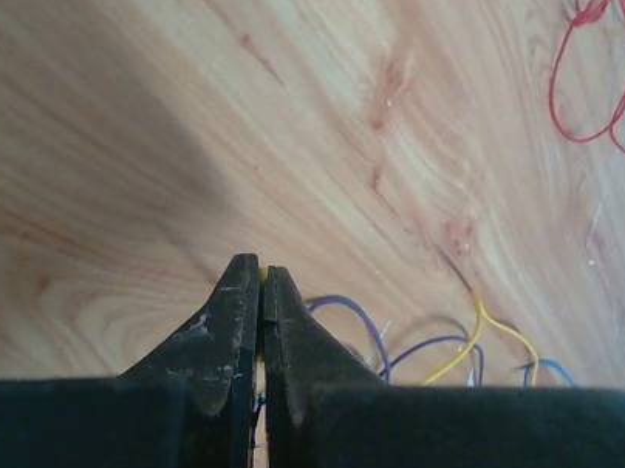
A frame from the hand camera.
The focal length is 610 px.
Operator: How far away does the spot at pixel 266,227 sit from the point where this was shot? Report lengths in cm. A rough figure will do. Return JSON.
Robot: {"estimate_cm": 18}
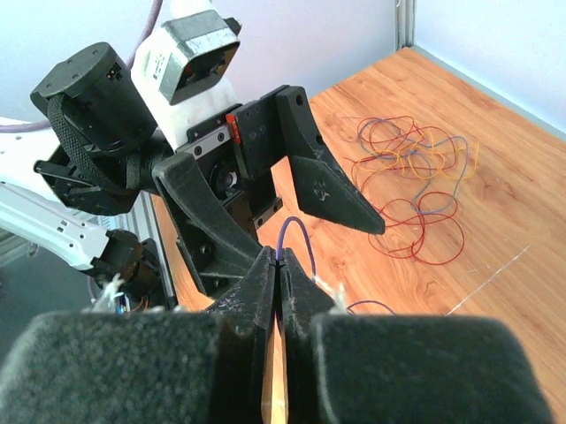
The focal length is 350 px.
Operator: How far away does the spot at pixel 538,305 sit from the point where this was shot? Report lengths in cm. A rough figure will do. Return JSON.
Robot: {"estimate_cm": 45}
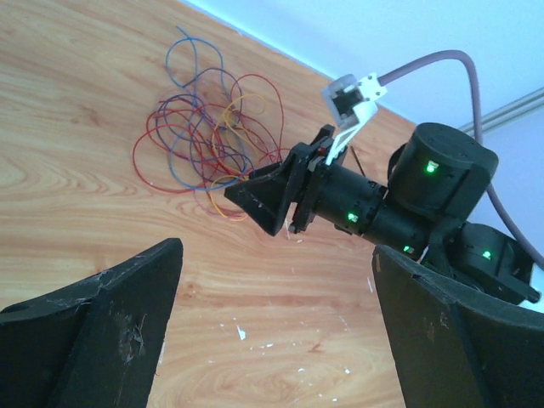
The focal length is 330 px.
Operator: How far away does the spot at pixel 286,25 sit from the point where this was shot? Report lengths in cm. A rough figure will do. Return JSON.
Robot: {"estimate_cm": 58}
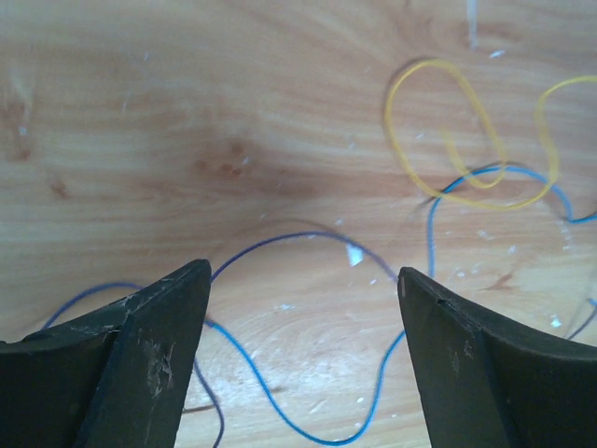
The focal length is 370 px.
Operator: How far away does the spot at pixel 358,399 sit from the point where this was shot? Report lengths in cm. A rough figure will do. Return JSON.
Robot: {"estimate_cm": 21}
